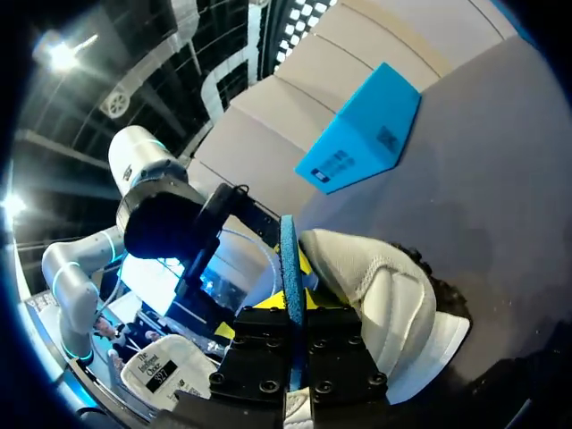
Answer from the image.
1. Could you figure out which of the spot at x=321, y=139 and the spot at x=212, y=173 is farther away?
The spot at x=212, y=173 is deeper.
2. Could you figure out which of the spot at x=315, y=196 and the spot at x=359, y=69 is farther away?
The spot at x=359, y=69 is deeper.
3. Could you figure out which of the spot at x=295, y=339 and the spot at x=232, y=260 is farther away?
The spot at x=232, y=260 is deeper.
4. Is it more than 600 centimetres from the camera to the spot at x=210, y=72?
no
